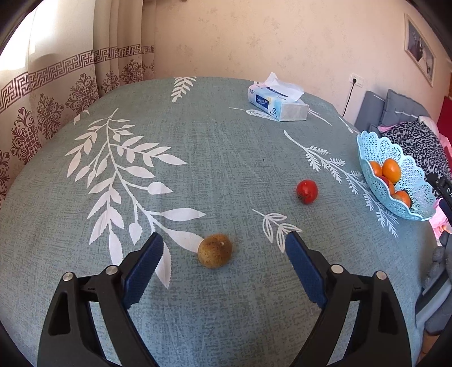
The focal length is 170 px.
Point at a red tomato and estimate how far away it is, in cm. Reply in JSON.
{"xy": [306, 189], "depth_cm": 17.8}
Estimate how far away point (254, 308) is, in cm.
10.6
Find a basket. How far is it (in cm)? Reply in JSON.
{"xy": [369, 149], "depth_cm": 26.2}
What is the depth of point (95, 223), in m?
0.14
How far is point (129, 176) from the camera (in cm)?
19.1
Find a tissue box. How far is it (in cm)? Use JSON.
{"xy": [270, 101], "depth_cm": 32.6}
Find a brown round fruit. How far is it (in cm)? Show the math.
Position in the image: (215, 249)
Endpoints: (198, 259), (231, 243)
Size in pixels = √((231 − 198)² + (259 − 243)²) = 37 px
Physical size ≈ 2.8 cm
Depth = focal length × physical size ÷ size in pixels = 170 × 2.8 ÷ 37 = 12.9 cm
